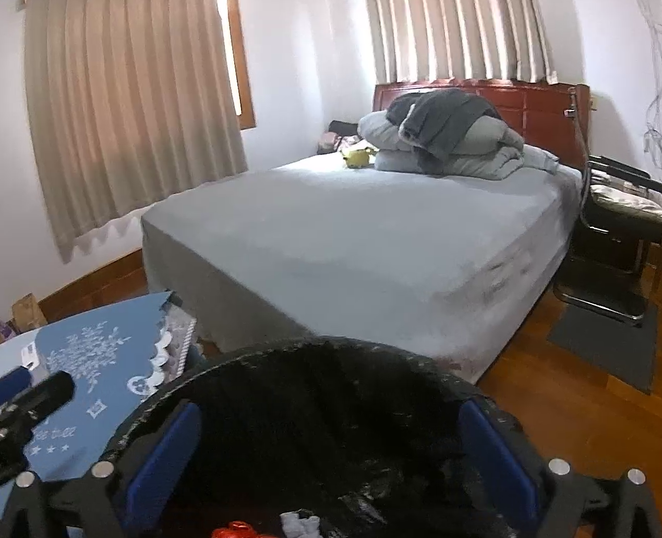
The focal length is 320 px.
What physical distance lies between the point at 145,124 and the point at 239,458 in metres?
2.272

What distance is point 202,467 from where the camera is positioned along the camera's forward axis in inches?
10.30

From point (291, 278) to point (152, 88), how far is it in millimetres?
2086

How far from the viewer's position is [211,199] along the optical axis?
4.605ft

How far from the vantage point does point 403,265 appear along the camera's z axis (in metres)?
0.562

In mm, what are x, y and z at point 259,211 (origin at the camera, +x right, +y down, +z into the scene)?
(-243, -200, 1067)

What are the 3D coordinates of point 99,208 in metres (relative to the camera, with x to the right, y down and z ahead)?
(-1.547, -0.461, 1.728)

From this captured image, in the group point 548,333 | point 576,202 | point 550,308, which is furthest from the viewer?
point 576,202

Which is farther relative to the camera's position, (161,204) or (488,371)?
(161,204)

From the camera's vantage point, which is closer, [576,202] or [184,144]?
[576,202]

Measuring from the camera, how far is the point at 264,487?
287 millimetres

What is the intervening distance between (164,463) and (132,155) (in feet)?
7.589

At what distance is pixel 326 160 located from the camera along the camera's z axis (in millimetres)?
2022

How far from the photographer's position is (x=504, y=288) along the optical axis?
2.322 ft

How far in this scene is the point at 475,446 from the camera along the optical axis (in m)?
0.085

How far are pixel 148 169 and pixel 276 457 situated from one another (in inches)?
86.81

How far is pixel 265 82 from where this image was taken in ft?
7.917

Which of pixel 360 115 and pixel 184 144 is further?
pixel 360 115

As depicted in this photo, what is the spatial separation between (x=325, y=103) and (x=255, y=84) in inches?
30.38

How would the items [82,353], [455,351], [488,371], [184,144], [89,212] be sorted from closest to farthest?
[82,353] → [455,351] → [488,371] → [89,212] → [184,144]

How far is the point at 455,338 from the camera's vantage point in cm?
54.3

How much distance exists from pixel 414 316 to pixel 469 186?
0.835 metres

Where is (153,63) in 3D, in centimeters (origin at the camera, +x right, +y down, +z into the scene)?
(-122.6, -150.2, 166.5)
